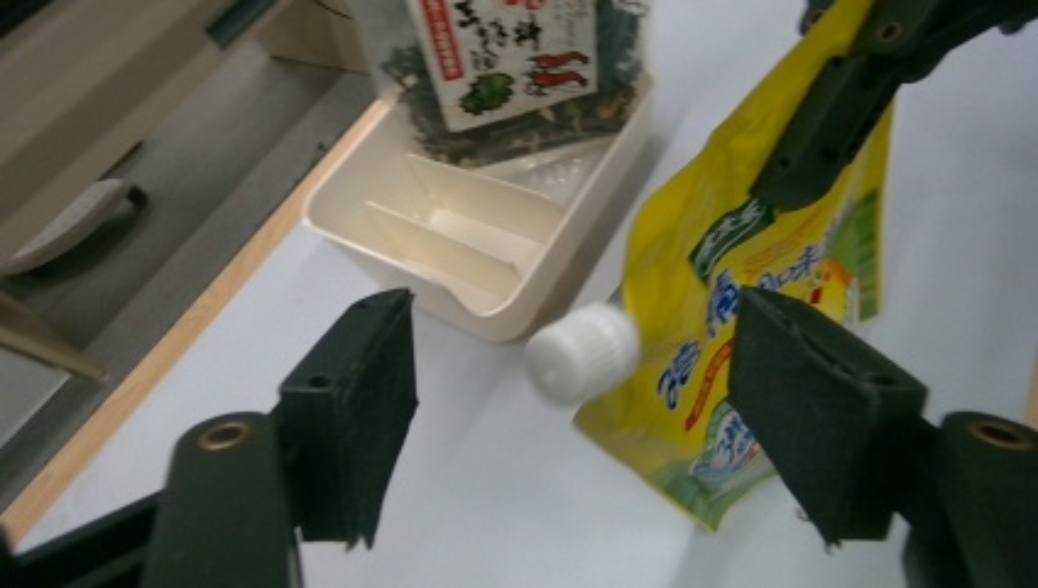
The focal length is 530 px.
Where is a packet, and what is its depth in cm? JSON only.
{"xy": [512, 72], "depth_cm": 31.6}
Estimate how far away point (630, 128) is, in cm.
35.4
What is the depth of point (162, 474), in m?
0.361
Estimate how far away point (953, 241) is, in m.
0.303
